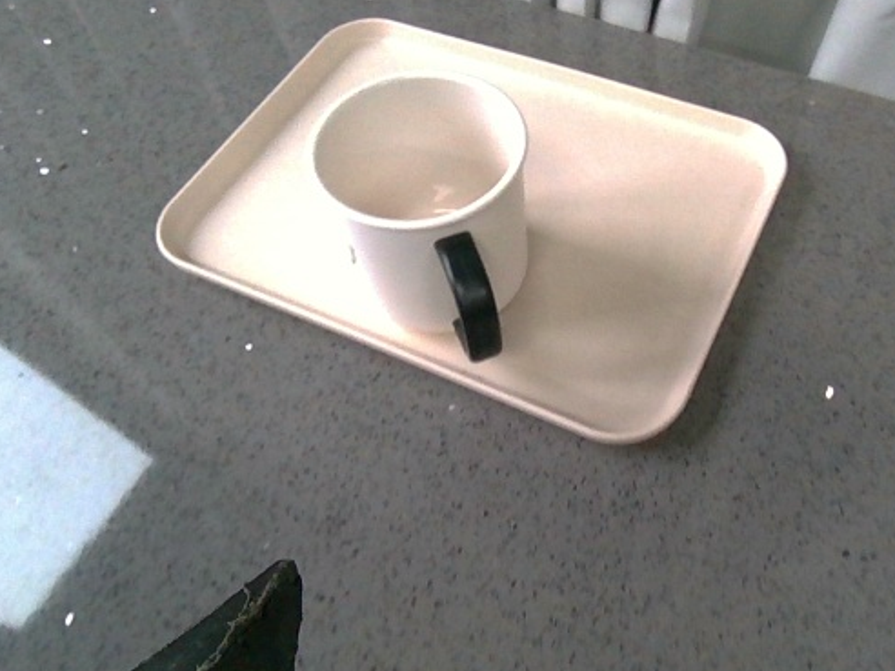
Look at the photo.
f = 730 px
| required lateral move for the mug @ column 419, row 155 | left |
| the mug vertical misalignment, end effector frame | 0.4 cm up |
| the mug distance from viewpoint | 36.4 cm |
